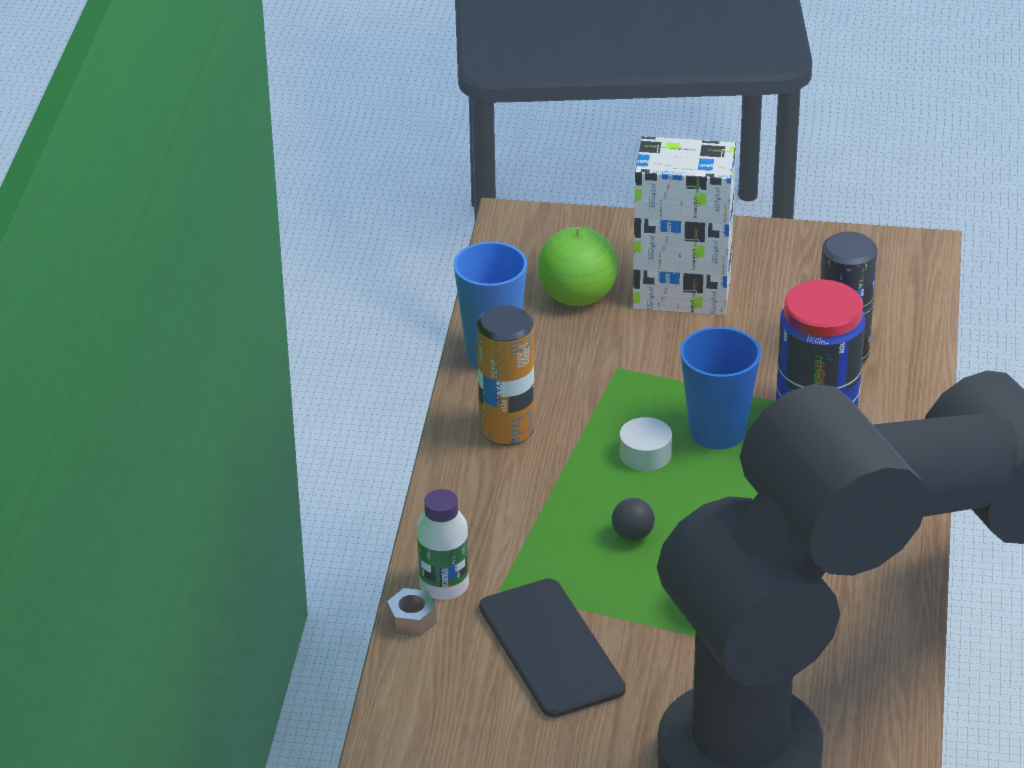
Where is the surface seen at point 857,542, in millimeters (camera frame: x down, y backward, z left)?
(124, -2386, -271)

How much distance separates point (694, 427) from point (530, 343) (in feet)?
0.598

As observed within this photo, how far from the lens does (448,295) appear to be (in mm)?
4155

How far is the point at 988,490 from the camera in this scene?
256.5 cm

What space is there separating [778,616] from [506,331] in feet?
1.752

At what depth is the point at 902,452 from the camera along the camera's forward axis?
2.437 m

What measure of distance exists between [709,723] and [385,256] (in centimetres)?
181.3

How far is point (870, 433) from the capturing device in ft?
7.847

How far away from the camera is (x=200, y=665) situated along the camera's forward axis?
3070 millimetres

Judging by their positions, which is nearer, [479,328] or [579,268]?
[479,328]

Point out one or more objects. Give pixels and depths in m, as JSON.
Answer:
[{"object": "cup", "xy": [487, 285], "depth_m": 2.915}, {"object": "phone", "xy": [552, 647], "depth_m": 2.676}]

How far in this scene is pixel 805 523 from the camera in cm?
236.3

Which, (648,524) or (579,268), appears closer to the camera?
(648,524)

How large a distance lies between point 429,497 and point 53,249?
1.519 ft

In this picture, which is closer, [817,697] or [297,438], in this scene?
[817,697]

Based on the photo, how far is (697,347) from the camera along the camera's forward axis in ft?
9.472

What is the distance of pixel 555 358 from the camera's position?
3.010 metres

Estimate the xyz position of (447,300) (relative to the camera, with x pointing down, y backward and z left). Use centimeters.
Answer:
(-11.4, -414.7, 8.8)
